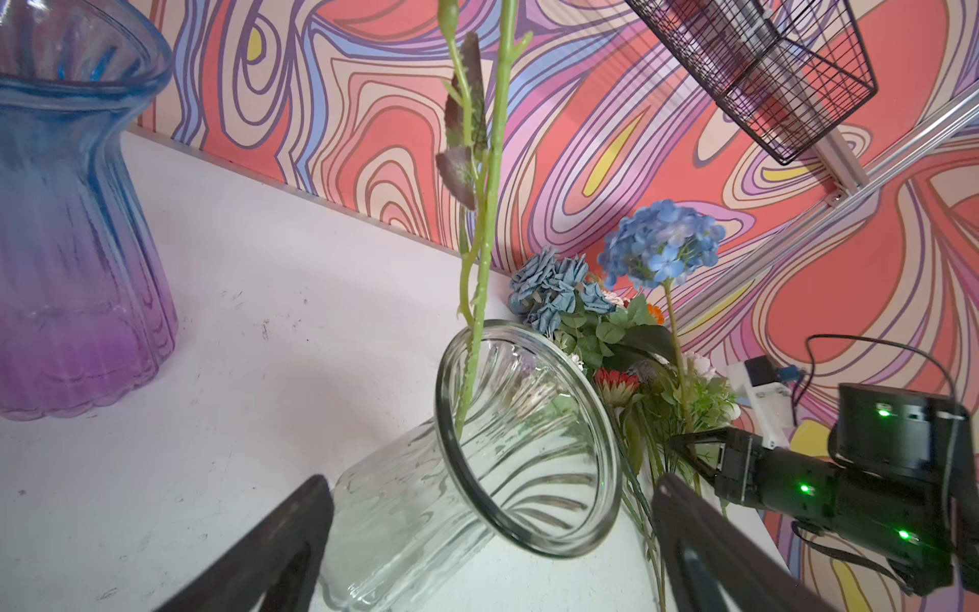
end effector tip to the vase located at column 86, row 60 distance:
10 inches.
